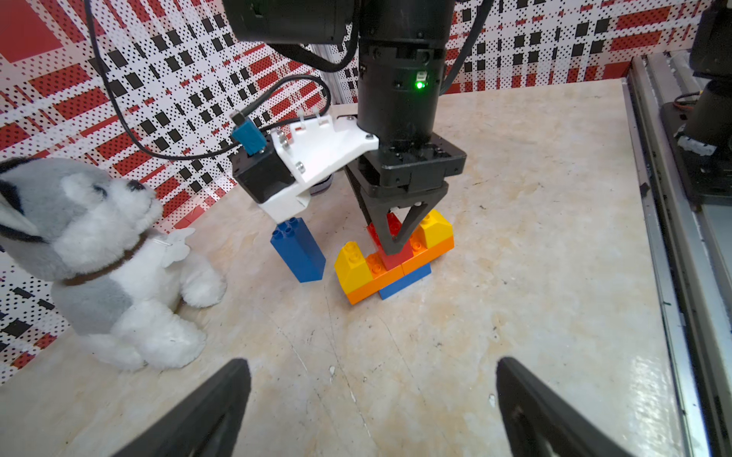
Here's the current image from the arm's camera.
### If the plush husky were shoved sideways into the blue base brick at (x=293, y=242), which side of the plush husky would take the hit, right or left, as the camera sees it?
Right.

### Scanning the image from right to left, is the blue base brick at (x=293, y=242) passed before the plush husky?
Yes.

